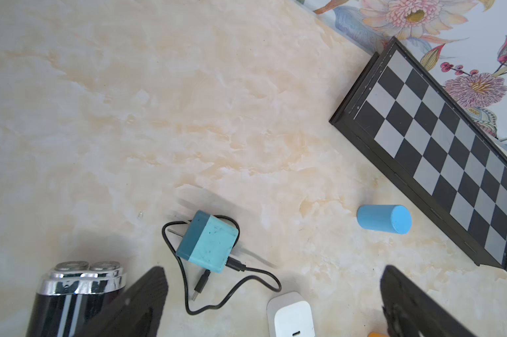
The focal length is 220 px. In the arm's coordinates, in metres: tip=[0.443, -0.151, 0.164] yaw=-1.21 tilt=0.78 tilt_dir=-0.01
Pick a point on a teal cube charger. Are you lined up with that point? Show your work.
Teal cube charger: pixel (208, 245)
Where the gripper would land, going straight down: (231, 243)
Gap right in the picture ≈ -0.021 m
Gap up in the picture ≈ 0.001 m
Picture right, in the arm's axes = (cos(yaw), sin(yaw)) = (cos(-1.21), sin(-1.21)) = (0.353, -0.936)
Picture up, in the arm's axes = (-sin(yaw), cos(yaw)) = (0.936, 0.353)
Move = gap right × picture right + gap up × picture up = -0.021 × (0.353, -0.936) + 0.001 × (0.936, 0.353) = (-0.006, 0.020) m
New position = tip + move = (0.443, -0.151) + (-0.006, 0.020) = (0.437, -0.131) m
Length of the move = √((-0.006)² + 0.020²) = 0.021 m
Lined up (within 0.02 m)? 0.021 ≥ 0.02, so no
